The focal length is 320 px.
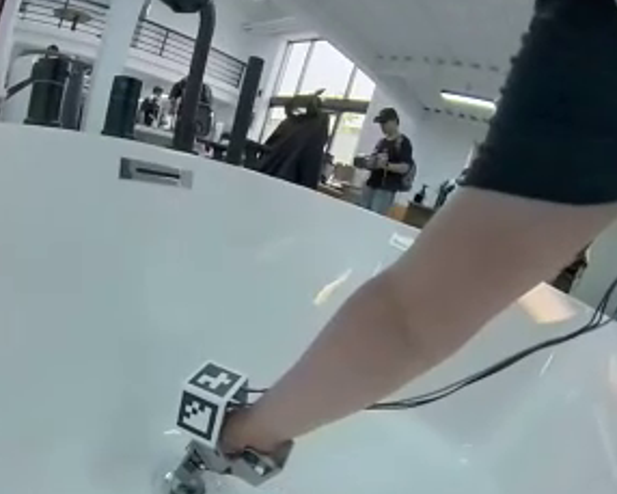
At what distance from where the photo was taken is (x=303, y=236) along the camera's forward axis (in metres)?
0.722

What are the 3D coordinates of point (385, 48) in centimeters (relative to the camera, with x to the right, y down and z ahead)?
(98.0, -265.2, 422.1)

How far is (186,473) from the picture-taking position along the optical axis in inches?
15.33

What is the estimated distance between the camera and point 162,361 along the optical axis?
18.62 inches

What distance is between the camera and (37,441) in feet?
1.006

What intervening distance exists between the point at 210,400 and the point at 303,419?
12.0 centimetres

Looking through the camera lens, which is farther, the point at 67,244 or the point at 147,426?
the point at 147,426

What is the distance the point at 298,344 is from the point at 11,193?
2.005 ft

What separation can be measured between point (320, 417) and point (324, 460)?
14.34 inches

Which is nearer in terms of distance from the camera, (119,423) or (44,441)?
(44,441)

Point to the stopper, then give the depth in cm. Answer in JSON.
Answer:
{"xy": [186, 488], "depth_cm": 38.8}

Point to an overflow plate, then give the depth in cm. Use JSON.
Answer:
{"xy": [154, 171], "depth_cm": 44.8}

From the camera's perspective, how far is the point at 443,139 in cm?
527.8

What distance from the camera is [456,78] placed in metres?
4.152

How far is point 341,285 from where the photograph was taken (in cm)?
85.0

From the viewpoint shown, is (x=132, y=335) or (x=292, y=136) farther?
(x=292, y=136)

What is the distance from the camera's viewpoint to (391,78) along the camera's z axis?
491.3cm

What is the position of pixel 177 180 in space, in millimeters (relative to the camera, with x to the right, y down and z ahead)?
(-190, -105, 479)

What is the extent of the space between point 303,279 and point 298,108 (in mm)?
1435
